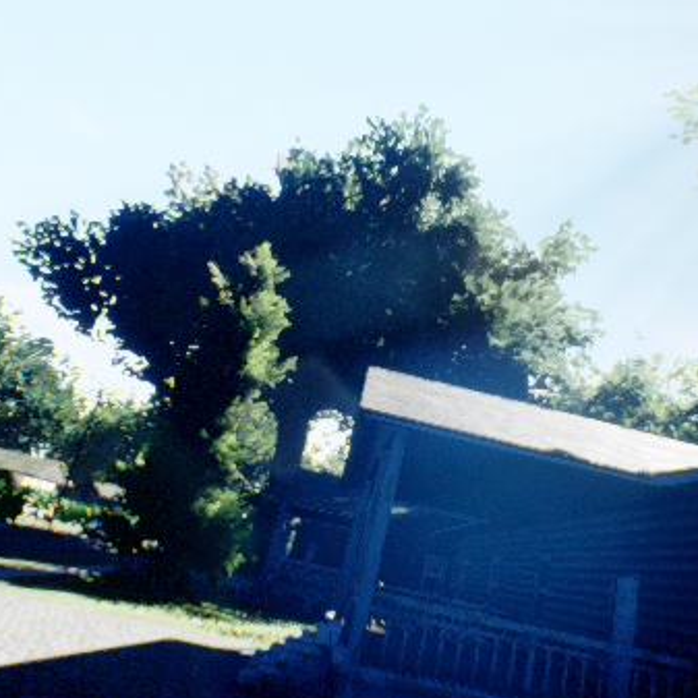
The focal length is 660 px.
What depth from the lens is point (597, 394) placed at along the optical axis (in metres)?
55.0

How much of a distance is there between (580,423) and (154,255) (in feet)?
148

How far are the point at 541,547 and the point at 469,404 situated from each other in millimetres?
6777

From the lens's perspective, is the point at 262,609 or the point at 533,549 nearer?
the point at 533,549

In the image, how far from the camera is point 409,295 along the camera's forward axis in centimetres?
5391

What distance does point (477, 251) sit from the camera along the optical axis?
53.8m

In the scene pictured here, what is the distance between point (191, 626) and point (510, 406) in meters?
10.7

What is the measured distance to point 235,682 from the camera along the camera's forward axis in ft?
40.3

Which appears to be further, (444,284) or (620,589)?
(444,284)

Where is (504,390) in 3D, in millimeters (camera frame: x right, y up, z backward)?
(12355, -3202, -50938)

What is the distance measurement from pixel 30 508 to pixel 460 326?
56.9 m

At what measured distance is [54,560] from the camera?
28.6m

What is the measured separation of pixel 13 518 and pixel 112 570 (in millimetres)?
29638

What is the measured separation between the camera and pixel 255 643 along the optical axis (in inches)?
703

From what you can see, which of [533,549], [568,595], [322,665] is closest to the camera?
[322,665]

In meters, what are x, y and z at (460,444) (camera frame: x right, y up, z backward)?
(1.85, -1.53, -10.59)

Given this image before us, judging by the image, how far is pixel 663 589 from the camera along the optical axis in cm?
1061

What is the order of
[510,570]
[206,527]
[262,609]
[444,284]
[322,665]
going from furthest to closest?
[444,284], [262,609], [206,527], [510,570], [322,665]

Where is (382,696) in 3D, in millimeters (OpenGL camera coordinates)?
(502, -4726, -9157)

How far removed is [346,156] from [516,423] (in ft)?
166

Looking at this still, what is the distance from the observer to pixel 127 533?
77.2 ft

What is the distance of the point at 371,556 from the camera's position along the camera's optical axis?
962 cm
